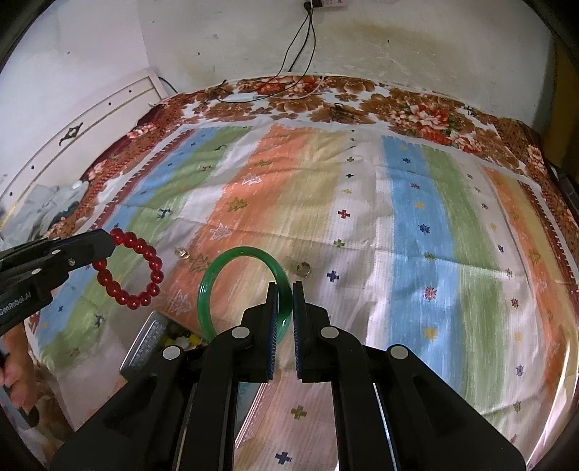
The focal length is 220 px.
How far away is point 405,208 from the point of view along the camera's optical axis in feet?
1.157

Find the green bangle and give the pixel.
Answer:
(246, 250)

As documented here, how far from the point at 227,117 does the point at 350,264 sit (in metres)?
0.694

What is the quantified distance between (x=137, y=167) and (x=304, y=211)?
22.11 inches

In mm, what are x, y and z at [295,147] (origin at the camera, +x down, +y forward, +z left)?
(-218, 509, -17)

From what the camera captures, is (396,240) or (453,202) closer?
(396,240)

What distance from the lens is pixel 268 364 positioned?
0.067m

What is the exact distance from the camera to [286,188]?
16.34 inches

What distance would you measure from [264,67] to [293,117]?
42.8cm

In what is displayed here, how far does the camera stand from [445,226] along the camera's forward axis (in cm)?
32.2

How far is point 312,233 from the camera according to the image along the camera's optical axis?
336 mm

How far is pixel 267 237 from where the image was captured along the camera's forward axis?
1.115 ft

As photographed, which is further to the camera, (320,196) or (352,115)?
(352,115)

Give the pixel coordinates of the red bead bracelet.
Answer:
(155, 261)

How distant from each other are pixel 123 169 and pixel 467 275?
919mm

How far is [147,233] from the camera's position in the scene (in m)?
0.365

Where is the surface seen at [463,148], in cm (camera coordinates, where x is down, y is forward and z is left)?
(-28.3, 50.6, -56.0)

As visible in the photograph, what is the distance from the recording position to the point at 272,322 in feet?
0.286

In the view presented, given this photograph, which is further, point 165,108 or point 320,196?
point 165,108
